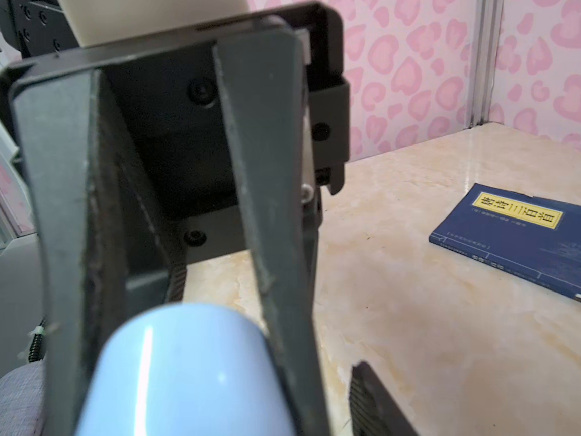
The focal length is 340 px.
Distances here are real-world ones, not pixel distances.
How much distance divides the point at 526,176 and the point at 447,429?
1.395ft

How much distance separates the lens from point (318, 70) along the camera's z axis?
106 millimetres

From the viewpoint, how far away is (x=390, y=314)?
0.367 meters

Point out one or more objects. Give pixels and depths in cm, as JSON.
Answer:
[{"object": "stapler", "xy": [180, 386], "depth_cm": 3.8}, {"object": "blue book", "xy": [546, 247], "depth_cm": 39.8}]

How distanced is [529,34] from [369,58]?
0.299 m

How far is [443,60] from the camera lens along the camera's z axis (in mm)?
736

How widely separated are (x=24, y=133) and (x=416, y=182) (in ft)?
1.903

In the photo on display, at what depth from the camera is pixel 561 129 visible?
0.648 metres

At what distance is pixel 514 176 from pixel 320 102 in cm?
56.3

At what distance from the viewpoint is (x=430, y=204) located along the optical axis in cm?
52.1

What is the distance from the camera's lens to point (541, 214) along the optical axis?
43.5 centimetres

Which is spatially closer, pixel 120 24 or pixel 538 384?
pixel 120 24

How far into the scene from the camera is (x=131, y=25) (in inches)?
3.46

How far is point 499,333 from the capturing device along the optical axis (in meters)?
0.334

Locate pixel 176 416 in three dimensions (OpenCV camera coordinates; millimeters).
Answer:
(-12, 19, 36)

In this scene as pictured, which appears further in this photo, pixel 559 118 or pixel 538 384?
pixel 559 118

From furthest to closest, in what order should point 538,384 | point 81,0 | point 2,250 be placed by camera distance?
point 2,250 → point 538,384 → point 81,0

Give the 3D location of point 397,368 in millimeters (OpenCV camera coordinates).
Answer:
(94, 123, 318)
